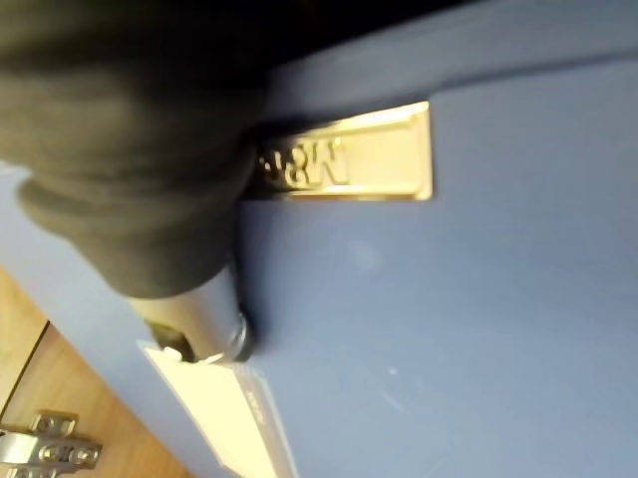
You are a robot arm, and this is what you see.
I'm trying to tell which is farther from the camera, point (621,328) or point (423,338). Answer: point (423,338)
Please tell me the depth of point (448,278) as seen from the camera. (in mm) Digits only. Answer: 73
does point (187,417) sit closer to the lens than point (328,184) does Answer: no
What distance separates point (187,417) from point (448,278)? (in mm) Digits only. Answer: 207
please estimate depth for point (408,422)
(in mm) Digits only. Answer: 113
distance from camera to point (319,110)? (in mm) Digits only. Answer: 67
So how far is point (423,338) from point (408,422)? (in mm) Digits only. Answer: 50
